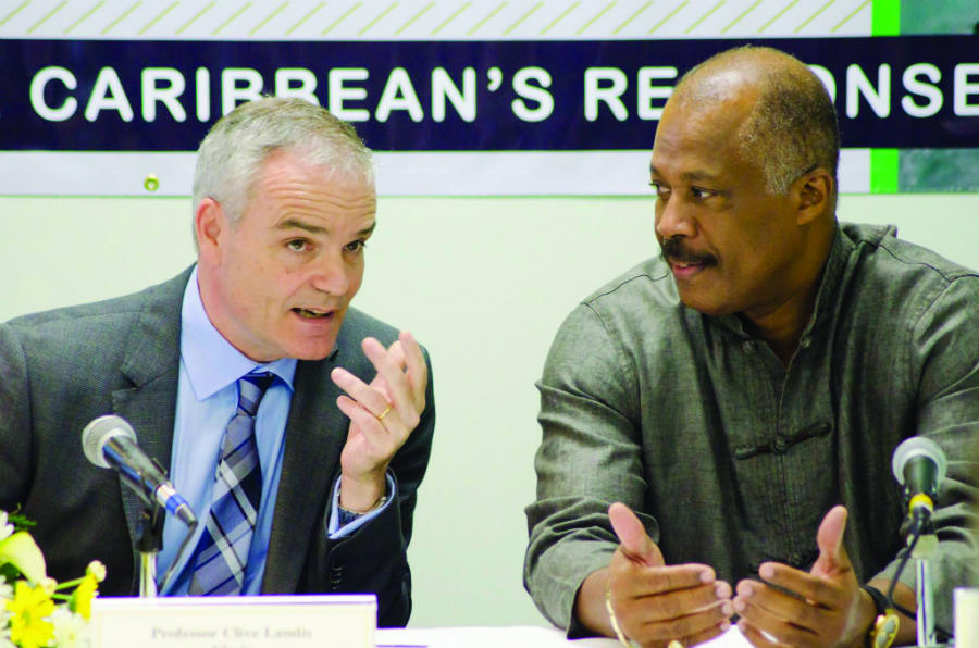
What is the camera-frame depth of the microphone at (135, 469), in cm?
479.5
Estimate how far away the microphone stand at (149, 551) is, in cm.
476.1
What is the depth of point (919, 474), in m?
4.782
